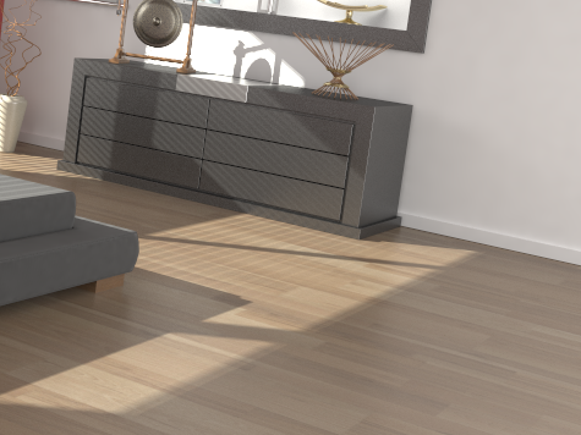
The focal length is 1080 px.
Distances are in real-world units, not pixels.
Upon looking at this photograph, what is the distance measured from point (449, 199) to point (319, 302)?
5.77 ft

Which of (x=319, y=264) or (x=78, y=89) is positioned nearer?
(x=319, y=264)

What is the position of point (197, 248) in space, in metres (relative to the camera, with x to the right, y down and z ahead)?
(-0.37, 0.12, 4.35)

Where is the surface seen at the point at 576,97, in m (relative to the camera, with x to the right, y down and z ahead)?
(1.29, -0.55, 5.09)

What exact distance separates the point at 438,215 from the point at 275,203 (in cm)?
83

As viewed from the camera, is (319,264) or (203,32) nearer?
(319,264)

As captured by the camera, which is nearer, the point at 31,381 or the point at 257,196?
the point at 31,381

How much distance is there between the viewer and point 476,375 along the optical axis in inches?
129

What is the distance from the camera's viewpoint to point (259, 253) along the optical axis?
4430 millimetres

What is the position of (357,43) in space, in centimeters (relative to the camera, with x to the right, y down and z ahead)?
(31, -80, 498)

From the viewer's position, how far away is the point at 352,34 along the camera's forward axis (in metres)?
5.50

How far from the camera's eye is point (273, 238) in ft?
15.6

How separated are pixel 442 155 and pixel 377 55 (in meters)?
0.60

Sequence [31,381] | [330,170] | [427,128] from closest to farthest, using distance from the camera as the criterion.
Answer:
[31,381] → [330,170] → [427,128]

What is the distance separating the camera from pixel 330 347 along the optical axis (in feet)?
10.9

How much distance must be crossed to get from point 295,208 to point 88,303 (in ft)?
6.26

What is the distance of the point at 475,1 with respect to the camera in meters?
5.23

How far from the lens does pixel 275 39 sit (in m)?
5.70

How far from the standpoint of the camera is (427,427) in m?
2.79

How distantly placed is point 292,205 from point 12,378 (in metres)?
2.62

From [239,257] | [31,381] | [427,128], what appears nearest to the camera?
[31,381]

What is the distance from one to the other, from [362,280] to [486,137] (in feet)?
4.55

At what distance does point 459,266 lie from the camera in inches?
186
